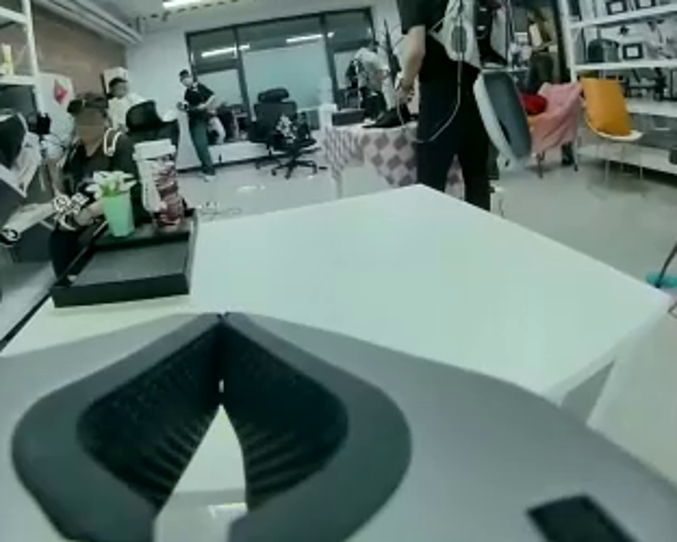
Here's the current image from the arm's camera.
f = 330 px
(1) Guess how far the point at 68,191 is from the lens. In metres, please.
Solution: It's about 1.255 m away.
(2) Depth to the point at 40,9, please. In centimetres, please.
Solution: Its depth is about 165.0 cm.
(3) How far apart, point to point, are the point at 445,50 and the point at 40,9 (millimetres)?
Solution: roughly 3855 mm
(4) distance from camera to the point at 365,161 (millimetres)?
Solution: About 1792 mm.
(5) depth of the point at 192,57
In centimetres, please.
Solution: I'd say 380.7 cm.
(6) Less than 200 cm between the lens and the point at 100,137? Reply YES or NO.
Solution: YES.
